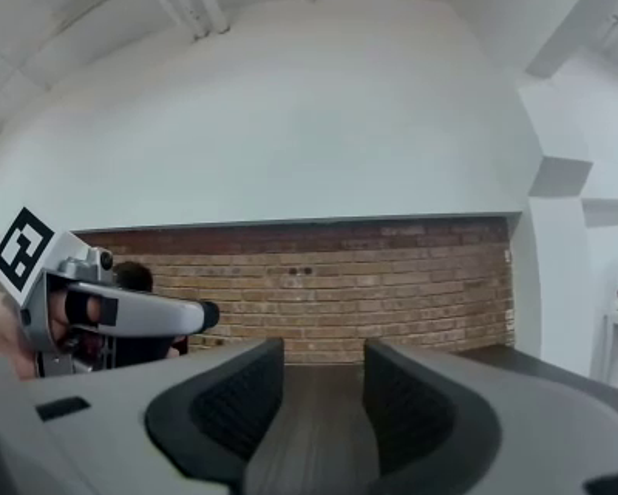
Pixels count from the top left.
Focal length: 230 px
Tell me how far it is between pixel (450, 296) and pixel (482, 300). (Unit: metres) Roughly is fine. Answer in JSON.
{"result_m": 0.19}
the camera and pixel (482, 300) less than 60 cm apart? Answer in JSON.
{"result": false}
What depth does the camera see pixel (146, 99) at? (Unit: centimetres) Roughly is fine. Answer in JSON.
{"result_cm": 118}
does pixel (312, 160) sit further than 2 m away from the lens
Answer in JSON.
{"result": false}
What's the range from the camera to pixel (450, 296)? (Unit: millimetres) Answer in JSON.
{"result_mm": 1005}
